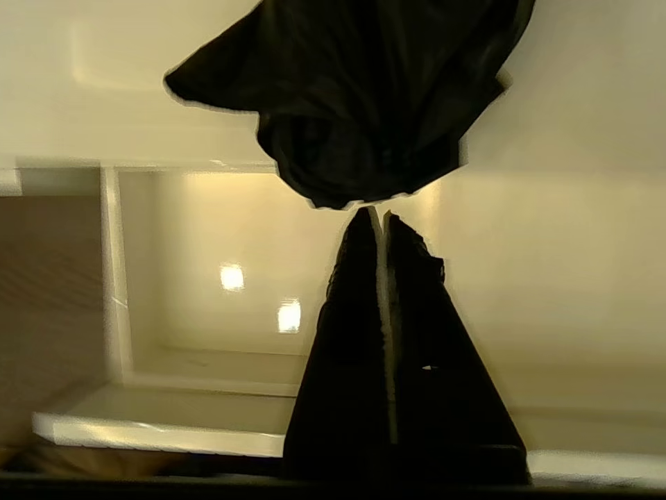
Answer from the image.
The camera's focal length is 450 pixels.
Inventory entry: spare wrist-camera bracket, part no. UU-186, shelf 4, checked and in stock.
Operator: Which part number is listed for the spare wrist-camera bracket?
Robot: The part number listed for the bracket is UU-186.
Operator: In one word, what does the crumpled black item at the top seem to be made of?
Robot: Fabric
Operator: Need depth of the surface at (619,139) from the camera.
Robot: 25.9 cm
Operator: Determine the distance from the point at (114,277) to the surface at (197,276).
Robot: 7.4 cm
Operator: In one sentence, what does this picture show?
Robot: A dark gripper points towards a crumpled black item that looks like fabric, above a glossy, cream-coloured surface with a shallow, box-like recess.
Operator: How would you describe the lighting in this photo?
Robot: Dim and yellowish, with bright reflections
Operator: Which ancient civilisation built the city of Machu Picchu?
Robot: The Inca
